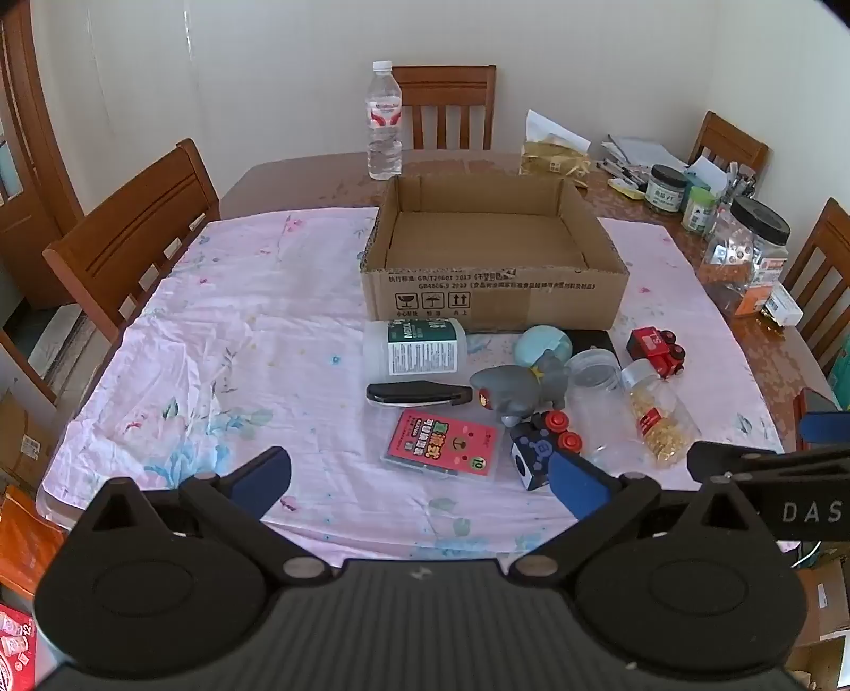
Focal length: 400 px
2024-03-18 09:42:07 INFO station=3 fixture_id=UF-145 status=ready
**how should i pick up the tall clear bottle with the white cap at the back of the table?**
grip it gently around the middle, keeping it upright

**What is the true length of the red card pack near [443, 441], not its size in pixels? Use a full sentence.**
From one end to the other, the red card pack near [443, 441] is roughly 3.1 in.

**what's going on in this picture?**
a robot gripper faces a table with a pinkish floral cloth, holding an open cardboard box, some toys, jars and bottles, with wooden chairs around it.

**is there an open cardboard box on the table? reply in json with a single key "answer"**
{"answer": "yes"}

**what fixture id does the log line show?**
UF-145

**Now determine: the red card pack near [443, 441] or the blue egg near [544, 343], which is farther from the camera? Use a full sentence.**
From the camera's viewpoint, the farther of the red card pack near [443, 441] and the blue egg near [544, 343] is the blue egg.

